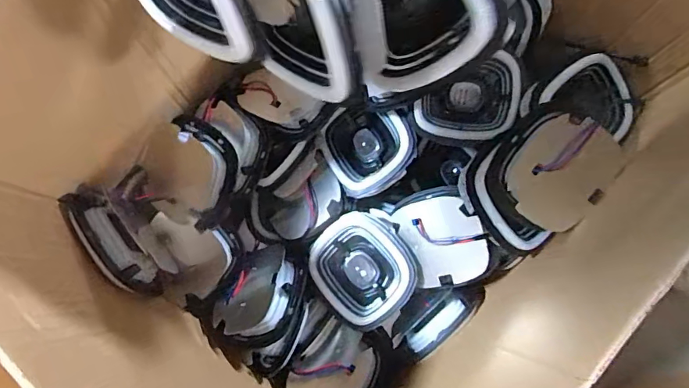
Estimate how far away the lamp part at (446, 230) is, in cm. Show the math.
Opposite edges: (421, 191), (465, 283)
True size ≈ 13.2 cm
Size in the image = √((465 − 421)² + (283 − 191)²) = 102 px
Focal length ≈ 460 px
Distance from the camera = focal length × true size ÷ size in the image = 460 × 13.2 ÷ 102 = 59.5 cm
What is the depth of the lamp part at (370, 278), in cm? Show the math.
Opposite edges: (330, 225), (398, 310)
True size ≈ 14.8 cm
Size in the image = √((398 − 330)² + (310 − 225)²) = 109 px
Distance from the camera = focal length × true size ÷ size in the image = 460 × 14.8 ÷ 109 = 62.5 cm
